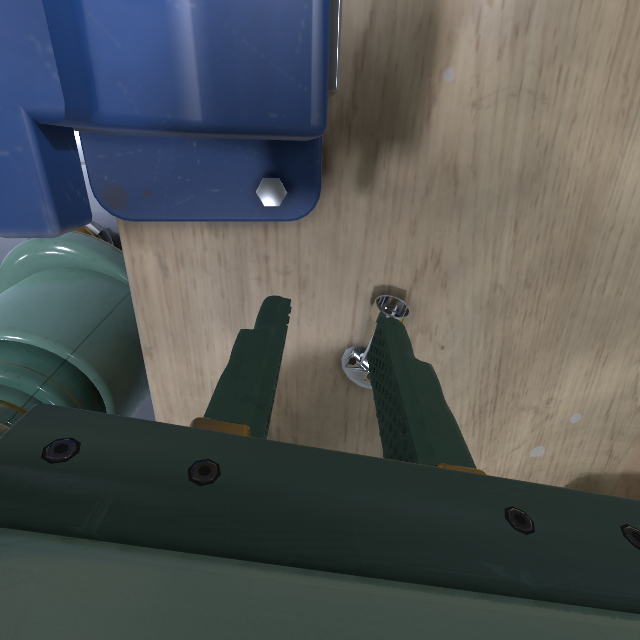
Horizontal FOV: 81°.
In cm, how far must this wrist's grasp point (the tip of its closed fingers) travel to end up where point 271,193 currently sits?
10.1

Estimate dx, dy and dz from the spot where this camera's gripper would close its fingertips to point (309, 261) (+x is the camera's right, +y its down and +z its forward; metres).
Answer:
(-0.011, -0.043, 0.102)

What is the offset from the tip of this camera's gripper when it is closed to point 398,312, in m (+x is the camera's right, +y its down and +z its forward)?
(0.053, -0.009, 0.120)

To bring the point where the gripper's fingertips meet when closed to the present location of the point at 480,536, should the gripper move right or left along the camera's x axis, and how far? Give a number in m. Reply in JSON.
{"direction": "right", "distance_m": 0.020}

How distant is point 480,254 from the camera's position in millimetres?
270

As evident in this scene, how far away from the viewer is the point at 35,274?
31.83 inches

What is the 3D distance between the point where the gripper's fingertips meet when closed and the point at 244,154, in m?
0.121

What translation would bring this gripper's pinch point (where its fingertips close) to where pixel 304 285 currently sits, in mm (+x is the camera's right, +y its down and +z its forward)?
(-15, -27, 109)

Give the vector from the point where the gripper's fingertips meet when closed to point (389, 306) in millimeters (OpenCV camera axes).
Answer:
(46, -13, 121)

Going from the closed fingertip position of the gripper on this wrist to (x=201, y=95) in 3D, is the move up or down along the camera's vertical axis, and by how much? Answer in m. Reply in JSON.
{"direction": "up", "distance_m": 0.090}

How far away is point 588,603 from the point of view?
52 millimetres

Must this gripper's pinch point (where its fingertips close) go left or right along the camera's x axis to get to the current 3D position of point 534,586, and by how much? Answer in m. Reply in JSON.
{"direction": "right", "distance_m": 0.025}

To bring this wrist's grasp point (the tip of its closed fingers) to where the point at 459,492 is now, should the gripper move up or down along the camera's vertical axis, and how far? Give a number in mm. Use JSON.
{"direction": "down", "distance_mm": 25}

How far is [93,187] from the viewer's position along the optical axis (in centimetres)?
20.7

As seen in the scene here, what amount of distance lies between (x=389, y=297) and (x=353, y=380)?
0.067 meters

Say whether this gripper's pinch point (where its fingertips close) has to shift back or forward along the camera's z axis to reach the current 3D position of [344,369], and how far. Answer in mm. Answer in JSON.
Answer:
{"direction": "forward", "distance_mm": 127}

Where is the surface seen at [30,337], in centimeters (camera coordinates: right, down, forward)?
(-46.5, 2.8, 60.5)

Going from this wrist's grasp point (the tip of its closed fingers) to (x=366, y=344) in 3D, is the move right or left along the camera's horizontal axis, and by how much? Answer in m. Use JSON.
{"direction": "right", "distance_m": 0.030}
